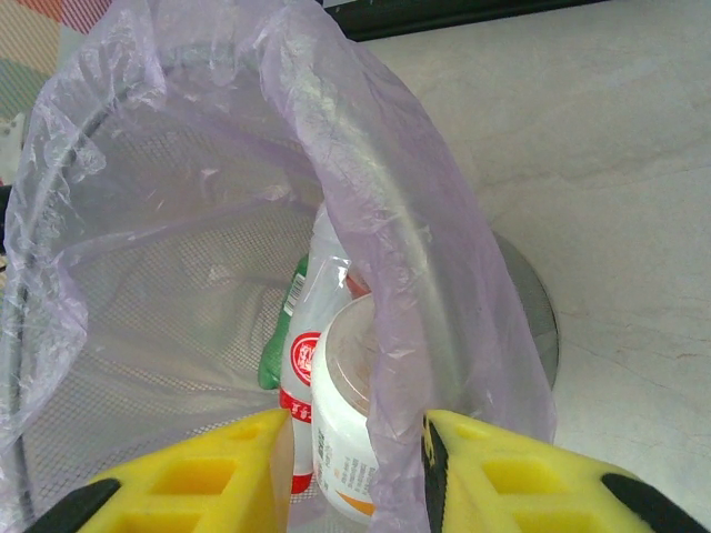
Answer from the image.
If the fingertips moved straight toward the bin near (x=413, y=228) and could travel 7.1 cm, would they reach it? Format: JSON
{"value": true}
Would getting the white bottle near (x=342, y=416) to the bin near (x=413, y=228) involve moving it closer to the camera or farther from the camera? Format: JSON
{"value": "closer"}
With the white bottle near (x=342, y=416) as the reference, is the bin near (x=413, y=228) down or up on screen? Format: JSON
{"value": "up"}
